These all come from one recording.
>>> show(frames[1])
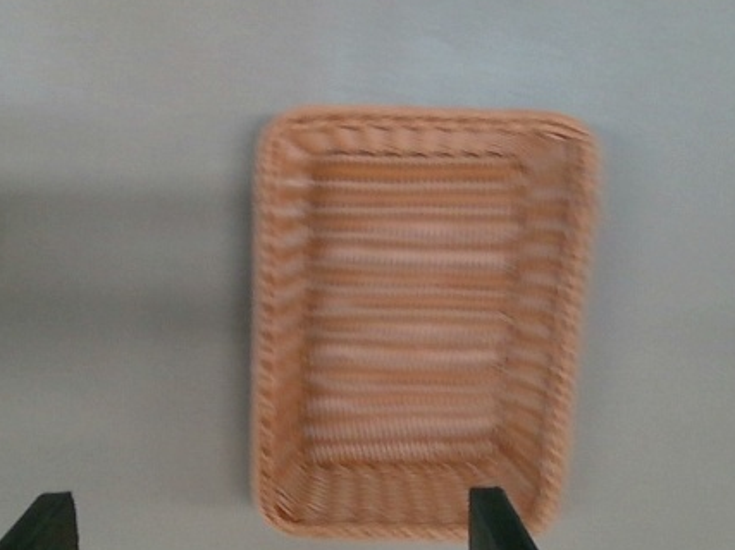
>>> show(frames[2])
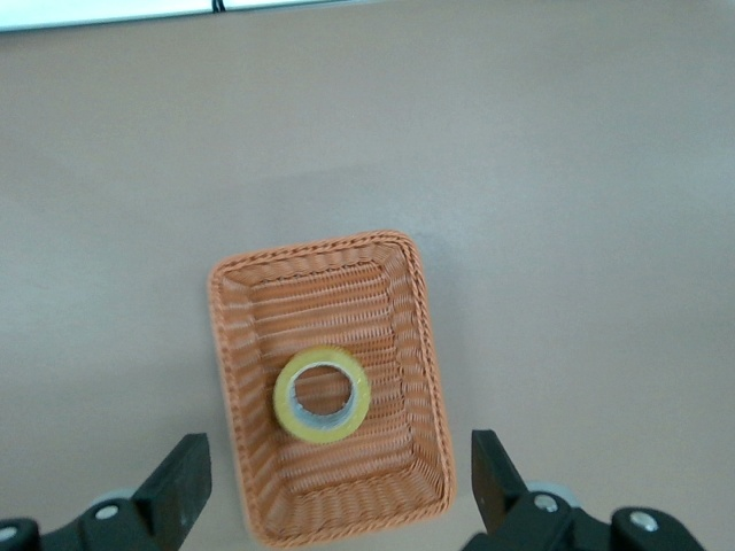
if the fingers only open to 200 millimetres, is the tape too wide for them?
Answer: no
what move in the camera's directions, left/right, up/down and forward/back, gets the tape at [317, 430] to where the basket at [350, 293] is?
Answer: right by 39 millimetres, then up by 163 millimetres, then forward by 30 millimetres
